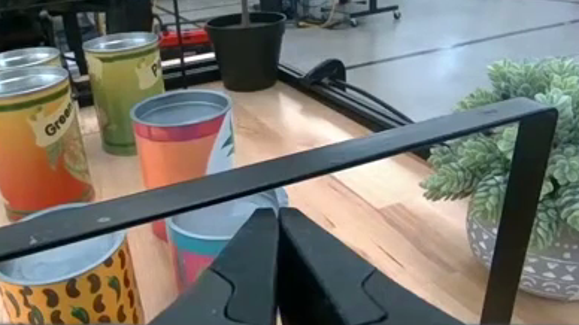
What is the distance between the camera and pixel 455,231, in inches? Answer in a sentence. Pixel 455,231 has a depth from the camera of 15.0 inches.
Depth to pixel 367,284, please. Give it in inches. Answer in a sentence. In camera coordinates, pixel 367,284 has a depth of 2.7 inches.
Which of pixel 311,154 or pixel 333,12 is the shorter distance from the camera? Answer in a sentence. Between pixel 333,12 and pixel 311,154, the nearer to the camera turns out to be pixel 311,154.
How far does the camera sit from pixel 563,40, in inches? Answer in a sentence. The z-distance from the camera to pixel 563,40 is 134.4 inches.
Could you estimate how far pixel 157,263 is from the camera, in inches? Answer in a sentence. From where the picture was taken, pixel 157,263 is about 11.2 inches away.
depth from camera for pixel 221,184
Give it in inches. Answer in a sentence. From the viewpoint of this photo, pixel 221,184 is 4.3 inches away.
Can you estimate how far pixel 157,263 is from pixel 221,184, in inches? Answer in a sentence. Measured in 3D, the distance from pixel 221,184 to pixel 157,263 is 7.7 inches.
